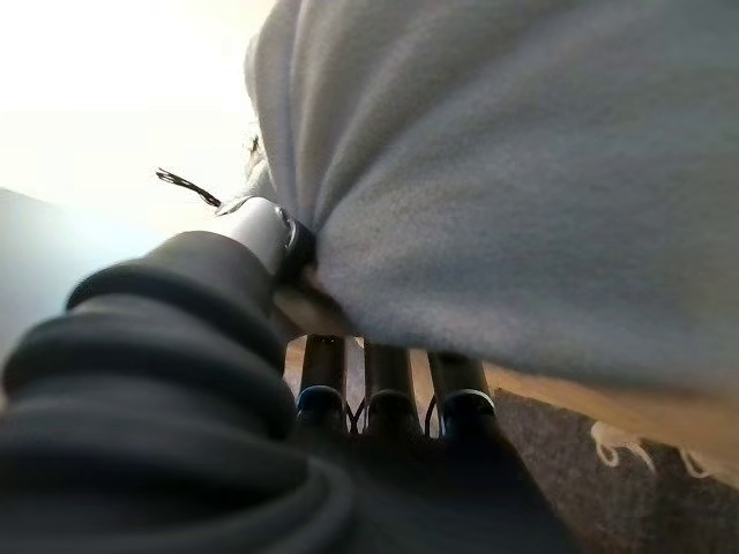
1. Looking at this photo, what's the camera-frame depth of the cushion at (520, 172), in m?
about 0.08 m
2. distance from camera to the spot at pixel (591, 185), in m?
about 0.07 m
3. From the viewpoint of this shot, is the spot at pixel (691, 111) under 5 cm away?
no
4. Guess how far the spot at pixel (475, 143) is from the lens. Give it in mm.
about 80 mm
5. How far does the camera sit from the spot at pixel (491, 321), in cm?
about 8 cm
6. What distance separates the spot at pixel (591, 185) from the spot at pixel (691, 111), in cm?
about 2 cm
